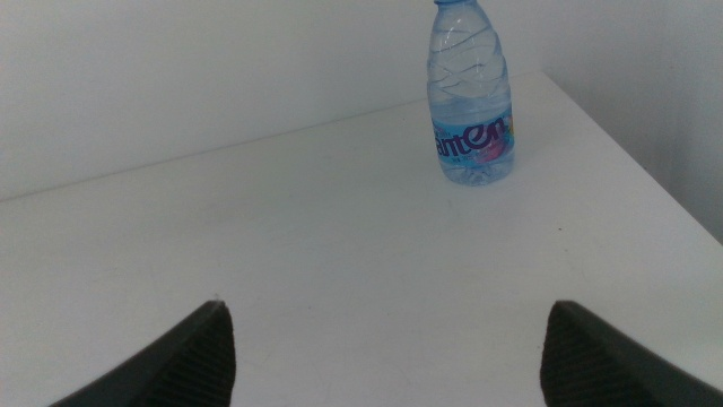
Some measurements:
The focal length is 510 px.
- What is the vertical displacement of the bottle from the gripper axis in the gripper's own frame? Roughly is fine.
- up 24 mm
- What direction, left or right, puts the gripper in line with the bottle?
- right
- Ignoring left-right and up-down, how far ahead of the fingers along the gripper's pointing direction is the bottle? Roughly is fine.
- 300 mm
